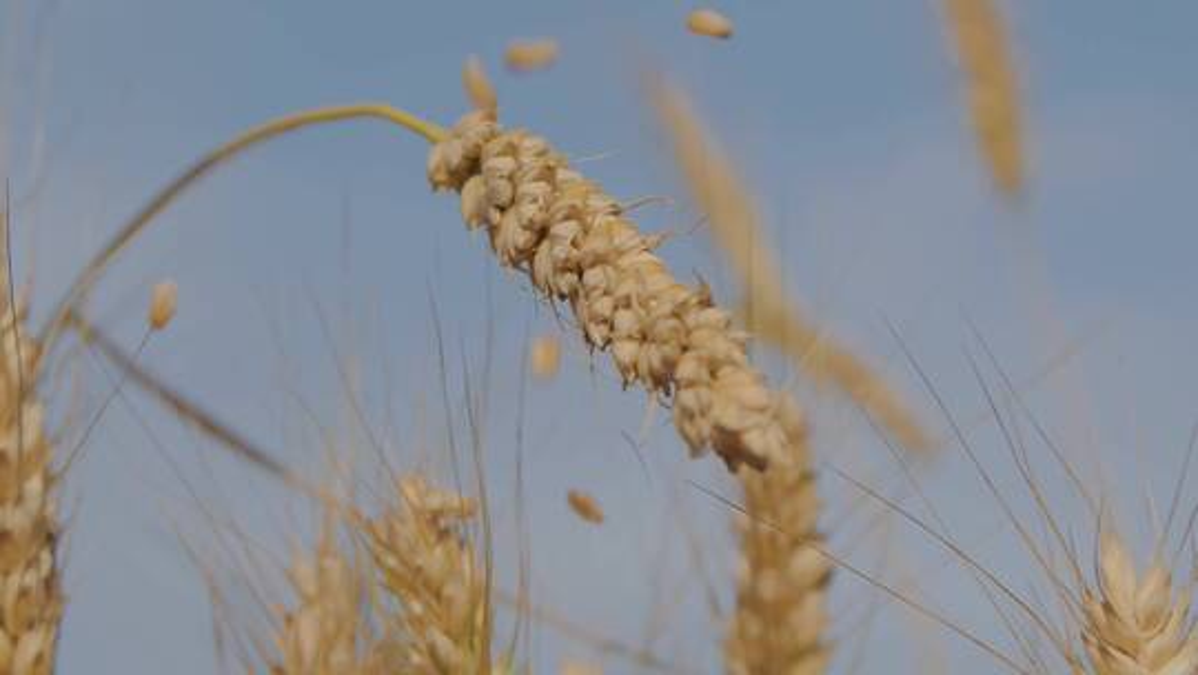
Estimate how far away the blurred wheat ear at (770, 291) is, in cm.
85.6
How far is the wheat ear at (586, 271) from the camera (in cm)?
55.0
